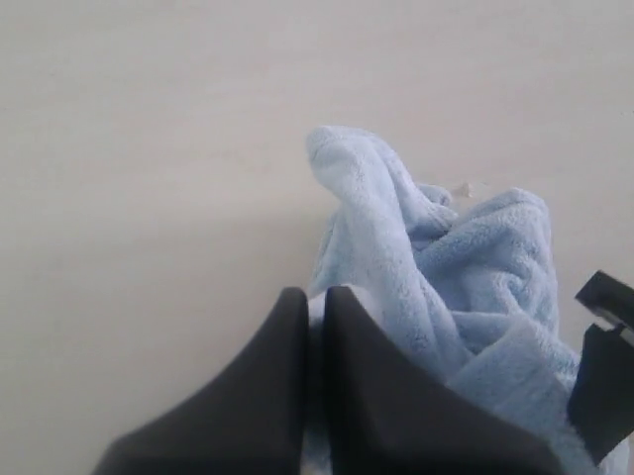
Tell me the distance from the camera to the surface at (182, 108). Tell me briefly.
Close to 521 millimetres.
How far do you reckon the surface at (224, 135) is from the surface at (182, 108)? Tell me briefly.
approx 61 millimetres
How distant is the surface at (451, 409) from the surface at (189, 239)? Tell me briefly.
I get 404 millimetres.
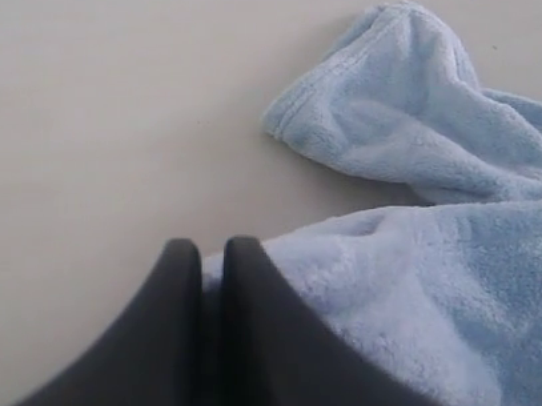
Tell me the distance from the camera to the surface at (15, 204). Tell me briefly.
Close to 433 millimetres.
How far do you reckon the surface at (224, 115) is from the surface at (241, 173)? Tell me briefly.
approx 52 millimetres
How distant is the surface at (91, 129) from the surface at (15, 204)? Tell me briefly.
I get 76 millimetres.
